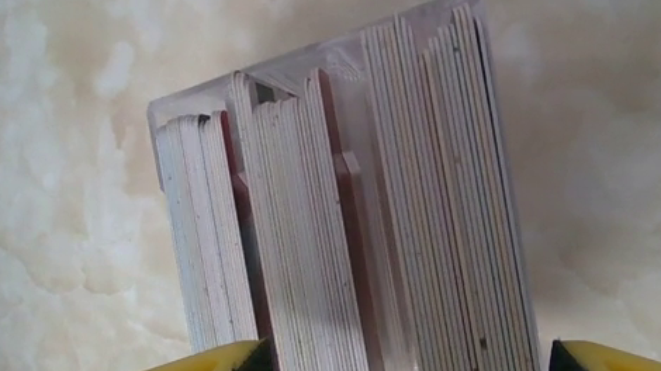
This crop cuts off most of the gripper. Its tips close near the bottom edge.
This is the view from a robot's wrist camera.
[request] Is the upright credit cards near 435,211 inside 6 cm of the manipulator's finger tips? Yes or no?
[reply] yes
